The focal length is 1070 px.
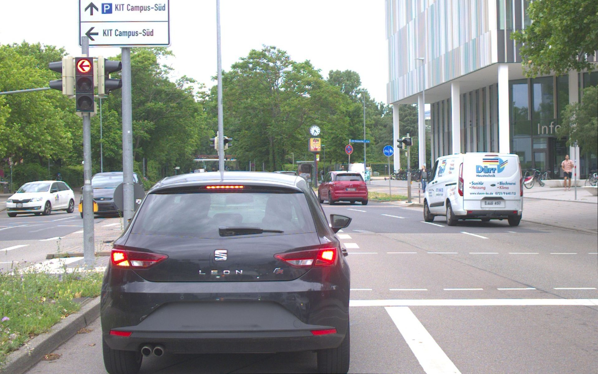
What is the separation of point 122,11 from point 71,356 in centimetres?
1266

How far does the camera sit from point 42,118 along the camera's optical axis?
77.1 meters

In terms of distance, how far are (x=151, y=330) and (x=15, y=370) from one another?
1.17 meters

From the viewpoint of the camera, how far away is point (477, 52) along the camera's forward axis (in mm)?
76983

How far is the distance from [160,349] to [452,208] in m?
23.6

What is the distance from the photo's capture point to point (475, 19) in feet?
254

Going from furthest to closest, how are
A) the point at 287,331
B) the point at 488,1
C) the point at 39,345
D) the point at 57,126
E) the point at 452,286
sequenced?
1. the point at 57,126
2. the point at 488,1
3. the point at 452,286
4. the point at 39,345
5. the point at 287,331

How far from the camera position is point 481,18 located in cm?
7533

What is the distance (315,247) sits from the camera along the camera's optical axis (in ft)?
23.0

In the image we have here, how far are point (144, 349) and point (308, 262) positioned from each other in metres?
1.20

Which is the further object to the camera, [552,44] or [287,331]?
[552,44]

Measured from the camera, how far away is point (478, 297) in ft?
39.9

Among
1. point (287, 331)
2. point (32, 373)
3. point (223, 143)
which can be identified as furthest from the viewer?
point (223, 143)

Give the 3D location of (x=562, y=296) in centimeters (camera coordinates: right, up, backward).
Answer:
(306, -130, -1232)

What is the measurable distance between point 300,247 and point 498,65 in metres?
67.6

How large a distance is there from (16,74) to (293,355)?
69.7 meters

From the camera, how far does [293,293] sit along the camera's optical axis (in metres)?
6.80

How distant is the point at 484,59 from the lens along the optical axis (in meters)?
75.3

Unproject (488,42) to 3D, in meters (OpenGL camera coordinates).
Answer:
(13.20, 9.67, -73.71)

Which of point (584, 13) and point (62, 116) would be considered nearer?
point (584, 13)

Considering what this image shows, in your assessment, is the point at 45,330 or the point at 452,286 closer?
the point at 45,330

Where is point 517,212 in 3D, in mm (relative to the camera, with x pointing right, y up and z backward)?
(5743, -760, -27853)

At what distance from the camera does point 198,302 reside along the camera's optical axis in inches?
269
